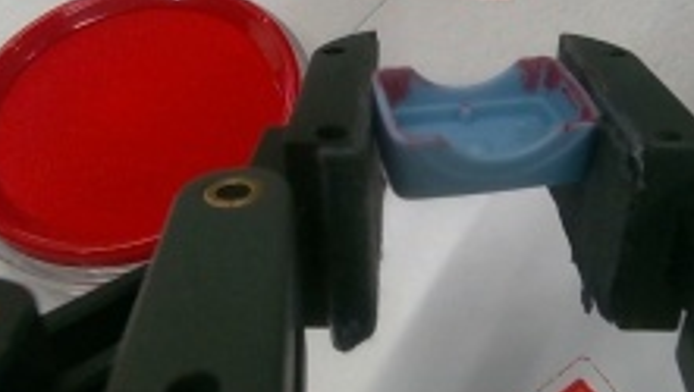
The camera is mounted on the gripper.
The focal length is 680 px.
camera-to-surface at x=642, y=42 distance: 7 inches
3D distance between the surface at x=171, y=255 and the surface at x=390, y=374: 3 inches
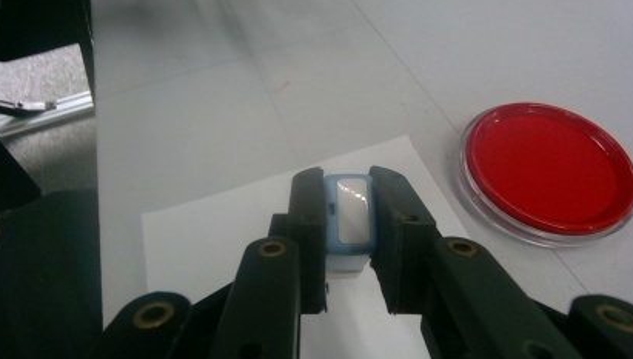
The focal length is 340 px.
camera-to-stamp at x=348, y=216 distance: 4 inches
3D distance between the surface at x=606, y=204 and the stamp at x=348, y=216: 5 inches
